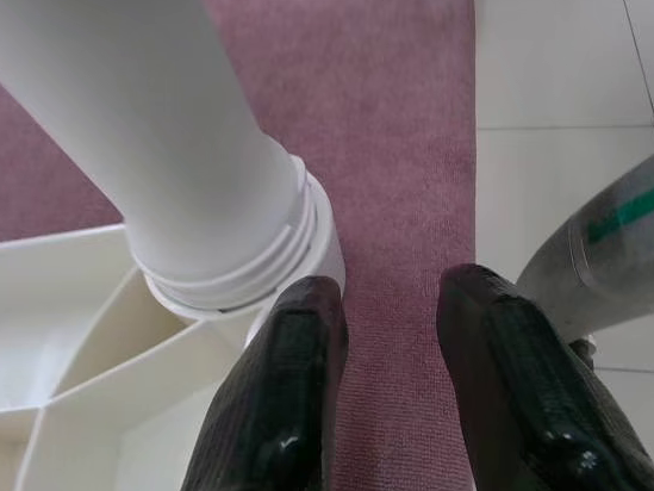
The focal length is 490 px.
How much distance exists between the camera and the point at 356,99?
0.220 meters

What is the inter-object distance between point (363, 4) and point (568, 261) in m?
0.280

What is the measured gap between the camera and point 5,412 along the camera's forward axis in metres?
0.150

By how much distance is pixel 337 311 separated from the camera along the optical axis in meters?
0.090

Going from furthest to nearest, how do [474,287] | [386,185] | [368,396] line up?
1. [386,185]
2. [368,396]
3. [474,287]

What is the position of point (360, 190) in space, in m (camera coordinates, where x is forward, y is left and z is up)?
(0.193, -0.014, 0.022)

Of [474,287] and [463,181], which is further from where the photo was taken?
[463,181]

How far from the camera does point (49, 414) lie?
0.139 metres

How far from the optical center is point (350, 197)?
0.192m

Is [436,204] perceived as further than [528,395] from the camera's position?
Yes

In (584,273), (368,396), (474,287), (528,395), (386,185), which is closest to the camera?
(528,395)

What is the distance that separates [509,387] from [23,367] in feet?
0.618

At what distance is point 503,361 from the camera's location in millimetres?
66

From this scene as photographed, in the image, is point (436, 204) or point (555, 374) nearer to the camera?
point (555, 374)

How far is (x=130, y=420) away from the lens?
0.159m

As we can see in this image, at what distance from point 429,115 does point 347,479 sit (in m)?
0.145

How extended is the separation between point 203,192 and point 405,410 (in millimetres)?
82

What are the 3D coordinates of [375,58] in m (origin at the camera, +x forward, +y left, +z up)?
(0.231, -0.024, 0.089)

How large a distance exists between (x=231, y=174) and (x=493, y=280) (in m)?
0.062

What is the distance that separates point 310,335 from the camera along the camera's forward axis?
7.3 centimetres

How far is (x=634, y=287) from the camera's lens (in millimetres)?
351

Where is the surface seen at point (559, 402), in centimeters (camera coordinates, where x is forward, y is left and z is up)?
(5.8, -2.8, -1.9)
